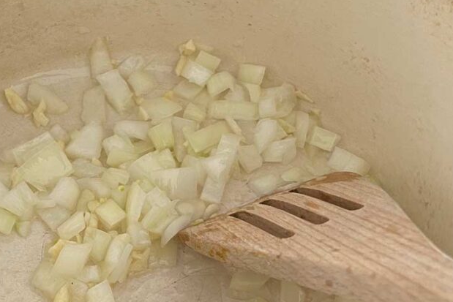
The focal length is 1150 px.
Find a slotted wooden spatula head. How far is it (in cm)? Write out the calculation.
Position in the image: (312, 233)
Endpoints: (182, 240), (418, 231)
Span in the image = √((418 − 182)² + (240 − 231)²) = 236 px
Actual span ≈ 8.1 cm
Distance from the camera = focal length × actual span / span in the image = 1150 × 8.1 / 236 = 39.5 cm
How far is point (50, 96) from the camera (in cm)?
49.6
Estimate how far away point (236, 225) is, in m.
0.420
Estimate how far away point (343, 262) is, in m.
0.366
